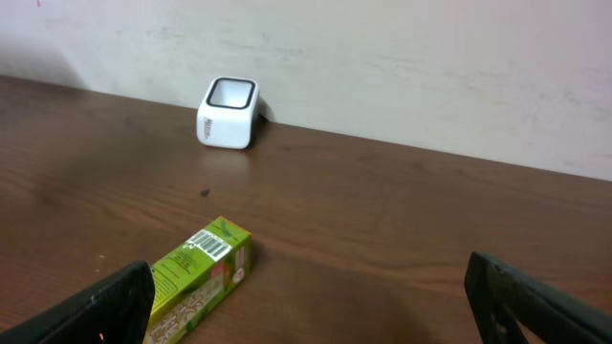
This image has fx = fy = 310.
> From the wrist camera's view, which side of the white scanner faces toward the gripper: left or right?
Right.
> If someone wants the gripper to back off from the white scanner, which way, right or left, should they move it in the camera's view?
Right.
